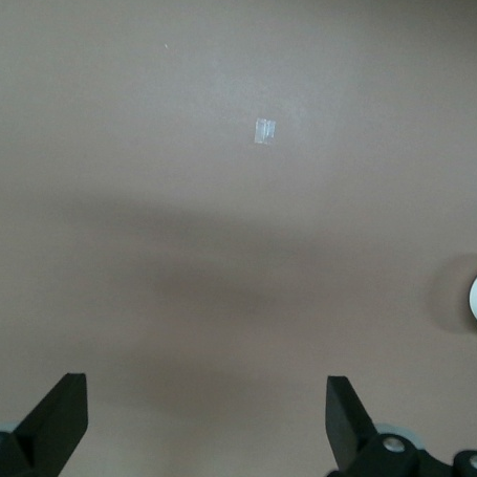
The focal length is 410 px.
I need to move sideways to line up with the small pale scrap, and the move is 4.7 cm to the right.
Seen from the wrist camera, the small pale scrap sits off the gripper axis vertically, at 15.8 cm up.
